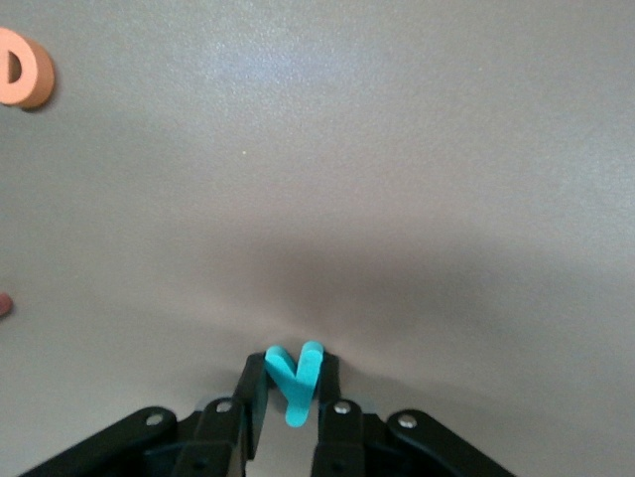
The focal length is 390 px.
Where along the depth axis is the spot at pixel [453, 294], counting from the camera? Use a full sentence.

In camera coordinates, the spot at pixel [453, 294] has a depth of 0.151 m.

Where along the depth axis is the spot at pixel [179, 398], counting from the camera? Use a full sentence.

As far as I can tell, the spot at pixel [179, 398] is 0.166 m from the camera.

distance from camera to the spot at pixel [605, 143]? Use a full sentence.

The range from the camera to the spot at pixel [605, 143] is 0.138 m.

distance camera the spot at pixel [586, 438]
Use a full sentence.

The range from the camera to the spot at pixel [586, 438] is 0.159 m.

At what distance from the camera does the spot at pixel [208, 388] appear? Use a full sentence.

The image puts the spot at pixel [208, 388] at a depth of 0.164 m.

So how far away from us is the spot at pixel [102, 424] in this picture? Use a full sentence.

Along the camera's viewing axis, the spot at pixel [102, 424] is 0.170 m out.

